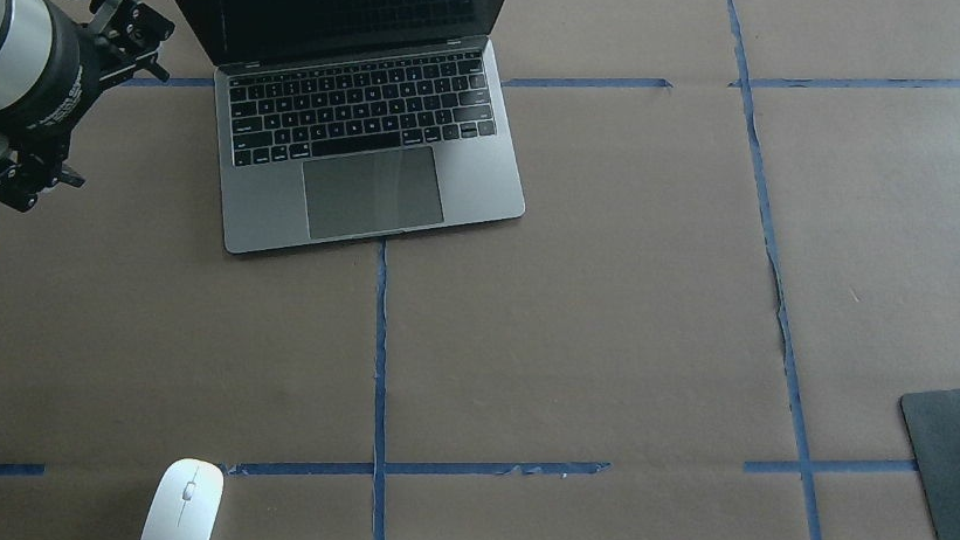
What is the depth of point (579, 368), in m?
0.79
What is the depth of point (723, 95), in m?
0.90
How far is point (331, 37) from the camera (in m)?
0.90
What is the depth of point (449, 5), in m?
0.90
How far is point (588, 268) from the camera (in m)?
0.82
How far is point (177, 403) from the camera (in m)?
0.77
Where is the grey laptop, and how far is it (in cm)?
(289, 55), 89.5 cm
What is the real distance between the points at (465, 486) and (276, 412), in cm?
18.9
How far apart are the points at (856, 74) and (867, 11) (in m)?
0.09
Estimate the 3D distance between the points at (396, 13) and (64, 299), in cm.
45.6
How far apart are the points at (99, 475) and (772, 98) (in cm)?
78.6
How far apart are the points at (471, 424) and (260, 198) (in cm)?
30.7
